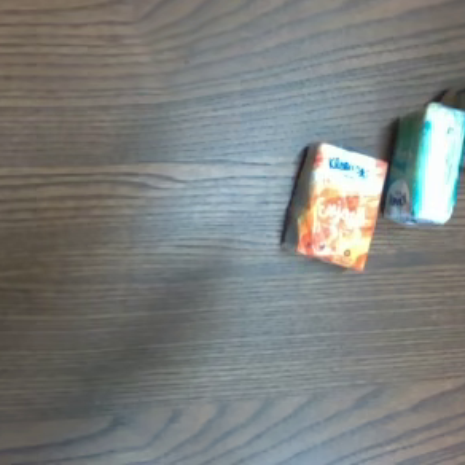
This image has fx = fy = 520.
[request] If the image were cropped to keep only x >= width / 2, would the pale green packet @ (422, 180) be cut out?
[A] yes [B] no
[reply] [B]
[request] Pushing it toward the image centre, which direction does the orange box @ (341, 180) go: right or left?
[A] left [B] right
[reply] [A]
